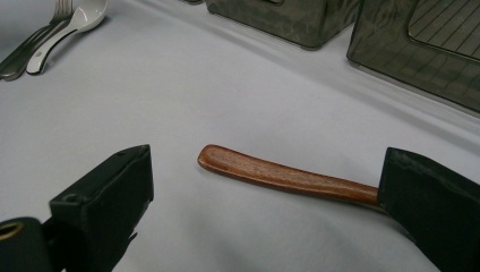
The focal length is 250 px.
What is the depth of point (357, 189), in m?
0.120
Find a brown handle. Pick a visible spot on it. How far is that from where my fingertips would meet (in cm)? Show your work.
Where the fingertips would meet: at (259, 150), depth ≈ 11.2 cm
Brown handle: at (271, 175), depth ≈ 13.3 cm
Ahead = object depth - fingertip depth = 13.3 - 11.2 = 2.1 cm
Right of the fingertips ≈ 0.8 cm
Down from the fingertips ≈ 1.5 cm
Total distance = √(ahead² + right² + down²) = √(2.1² + 0.8² + 1.5²) = 2.7 cm
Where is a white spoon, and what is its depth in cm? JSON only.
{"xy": [88, 15], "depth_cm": 28.8}
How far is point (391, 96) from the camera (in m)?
0.167
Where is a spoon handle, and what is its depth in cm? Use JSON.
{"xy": [35, 66], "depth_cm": 23.3}
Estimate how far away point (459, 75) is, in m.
0.145
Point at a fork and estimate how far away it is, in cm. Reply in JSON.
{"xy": [14, 64], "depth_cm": 24.2}
